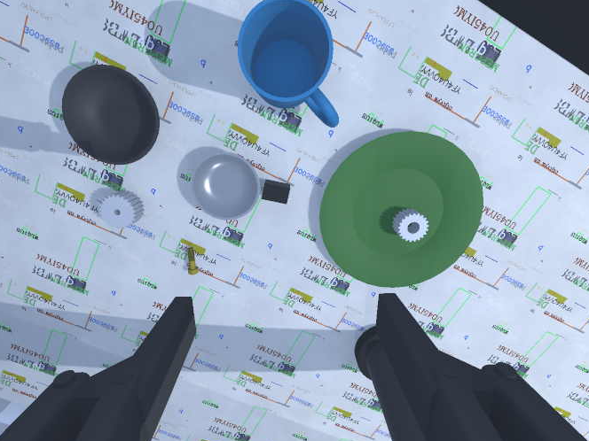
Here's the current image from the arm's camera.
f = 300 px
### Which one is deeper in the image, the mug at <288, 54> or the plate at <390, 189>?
the plate

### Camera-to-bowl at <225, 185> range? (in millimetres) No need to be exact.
351 mm

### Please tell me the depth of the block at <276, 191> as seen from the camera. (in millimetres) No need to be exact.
335 mm

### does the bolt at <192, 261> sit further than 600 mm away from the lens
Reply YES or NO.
NO

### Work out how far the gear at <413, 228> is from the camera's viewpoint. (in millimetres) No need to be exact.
366 mm

